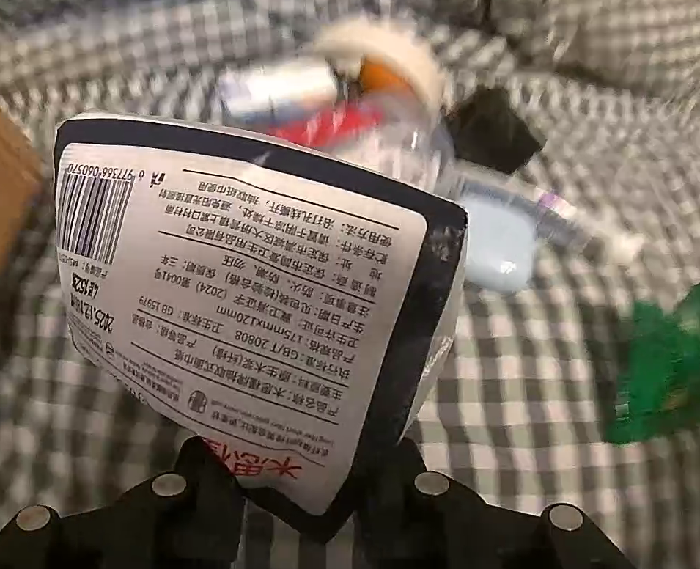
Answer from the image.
**Find the distance between the spot at pixel column 106, row 251 and the camera. Roughly is fine. Write numbers in words.**
Three inches.

**If you stretched a string from the spot at pixel column 379, row 292 straight to the spot at pixel column 248, row 283, how long would it be? Roughly is fine. Write numbers in words.**
One inch.

**Checking: how far is the spot at pixel column 592, row 71 from my camera right now? Roughly is fine. Write numbers in words.**
Thirteen inches.

